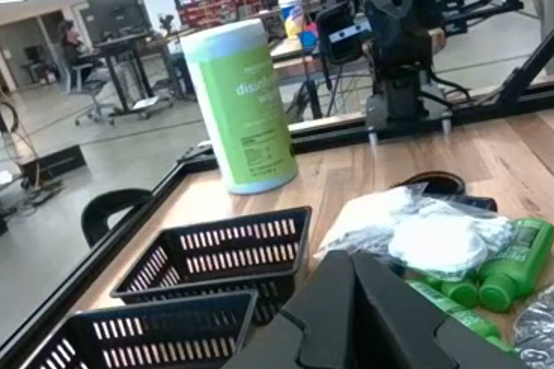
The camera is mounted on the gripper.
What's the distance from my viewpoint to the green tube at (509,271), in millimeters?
351 mm.
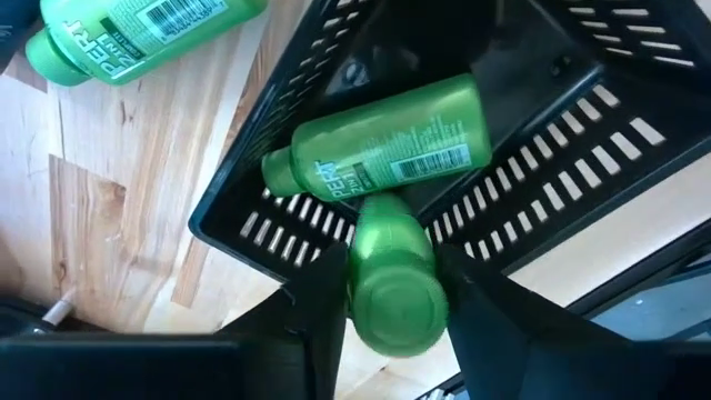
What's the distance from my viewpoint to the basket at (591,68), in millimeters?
138 mm.
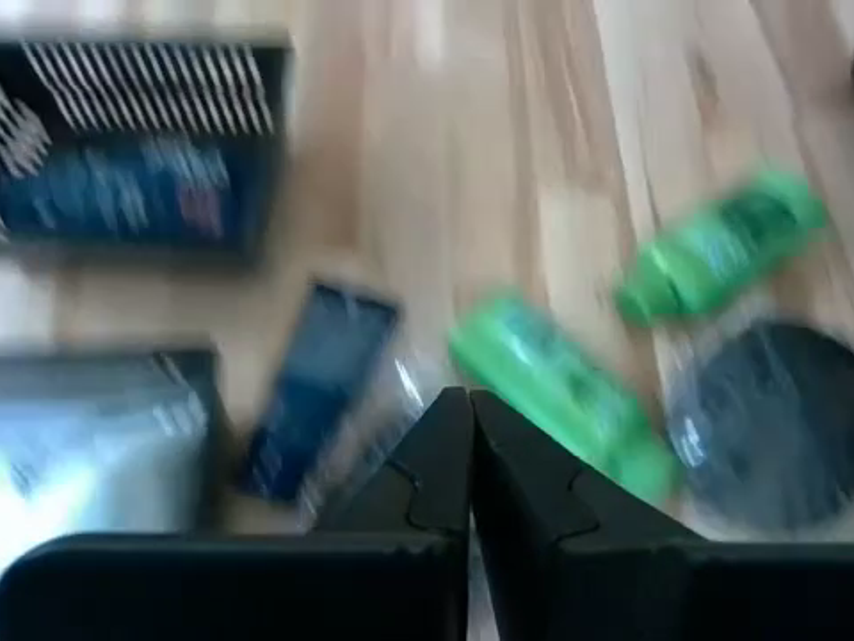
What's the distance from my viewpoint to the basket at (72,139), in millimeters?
301 mm.
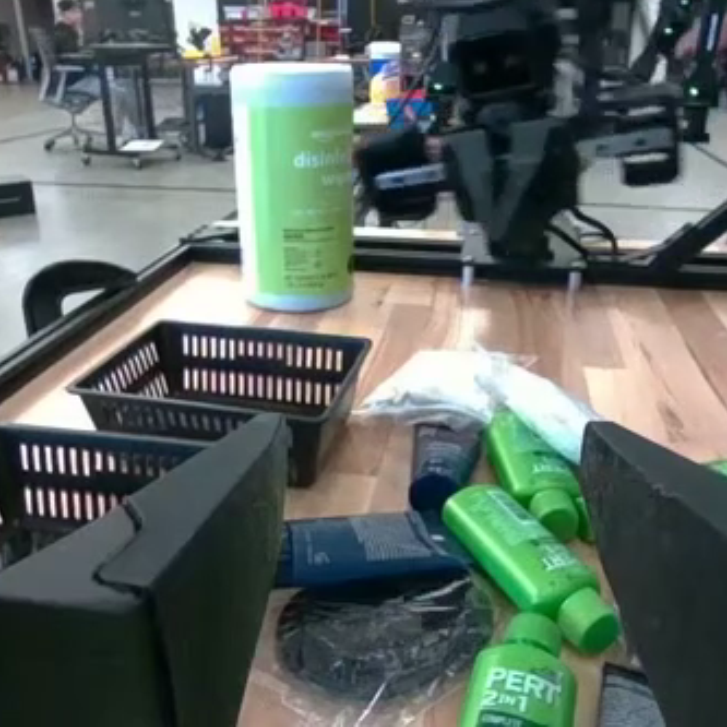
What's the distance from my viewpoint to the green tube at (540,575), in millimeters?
309 mm.
